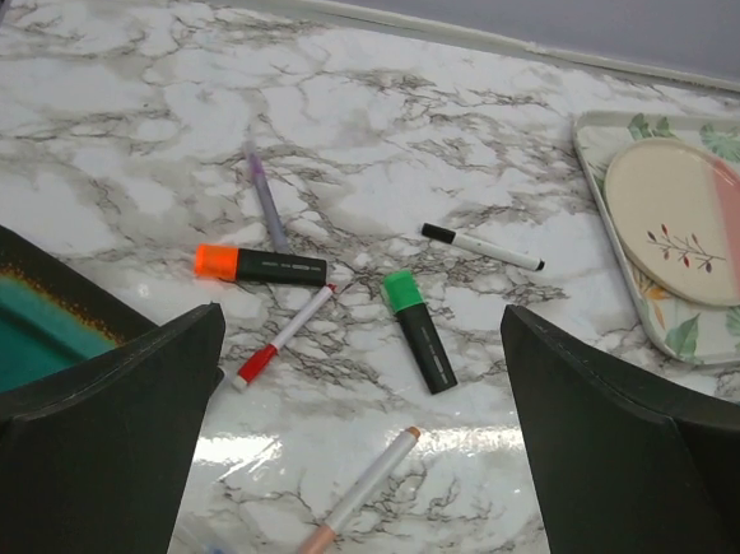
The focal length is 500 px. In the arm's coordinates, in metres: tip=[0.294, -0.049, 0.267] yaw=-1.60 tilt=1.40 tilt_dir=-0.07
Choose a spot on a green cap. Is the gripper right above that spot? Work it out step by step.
Green cap: at (400, 285)
Going straight down, the gripper lands at: (290, 447)
Offset right in the picture ≈ 0.079 m
Offset up in the picture ≈ 0.129 m
Picture right, in the arm's axes = (cos(yaw), sin(yaw)) = (cos(-1.60), sin(-1.60)) = (-0.029, -1.000)
Picture up, in the arm's axes = (-sin(yaw), cos(yaw)) = (1.000, -0.029)
Move = offset right * picture right + offset up * picture up = 0.079 * (-0.029, -1.000) + 0.129 * (1.000, -0.029) = (0.127, -0.083) m
Goal = tip + move = (0.294, -0.049) + (0.127, -0.083) = (0.421, -0.132) m
Distance to move = sqrt(0.127^2 + (-0.083)^2) = 0.152 m
Lined up (within 0.02 m)? 0.152 >= 0.02, so no
